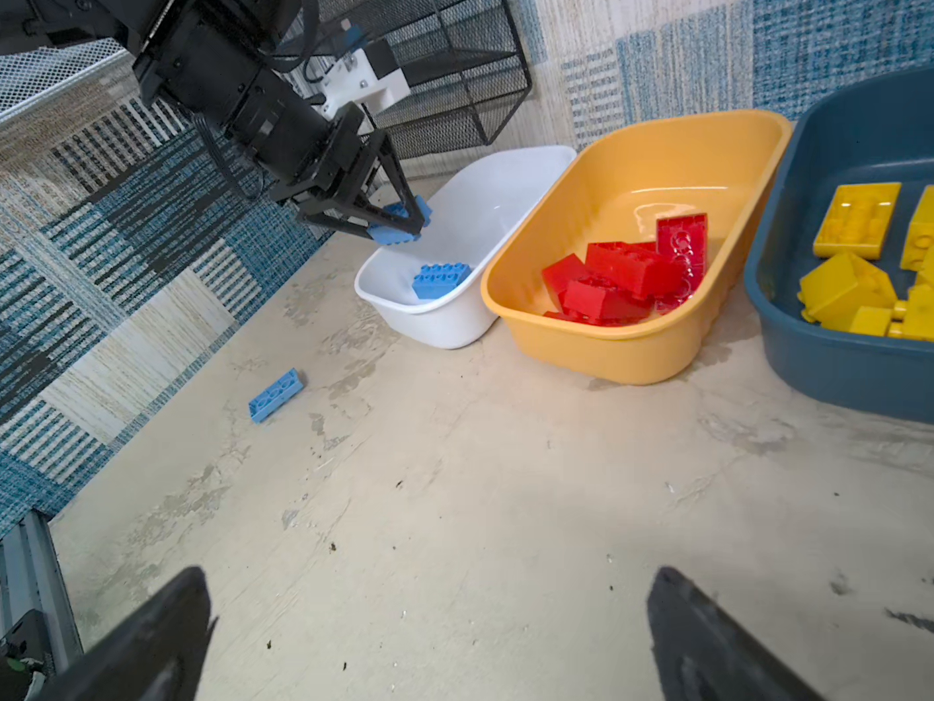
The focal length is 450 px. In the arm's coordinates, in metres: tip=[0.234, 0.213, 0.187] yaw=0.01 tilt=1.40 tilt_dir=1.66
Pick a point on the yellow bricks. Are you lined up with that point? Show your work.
Yellow bricks: at (930, 265)
Where the gripper would land, going straight down: below the image
Offset right in the image ≈ 0.240 m
Offset up in the image ≈ 0.167 m
Image right, in the arm's axes = (cos(yaw), sin(yaw)) = (cos(0.01), sin(0.01)) = (1.000, 0.010)
Image up, in the arm's axes = (-sin(yaw), cos(yaw)) = (-0.010, 1.000)
Move = offset right * image right + offset up * image up = 0.240 * (1.000, 0.010) + 0.167 * (-0.010, 1.000) = (0.238, 0.169) m
New position = tip + move = (0.234, 0.213) + (0.238, 0.169) = (0.472, 0.382) m
Length of the move = sqrt(0.238^2 + 0.169^2) = 0.292 m
Lined up (within 0.02 m)? 0.292 >= 0.02, so no
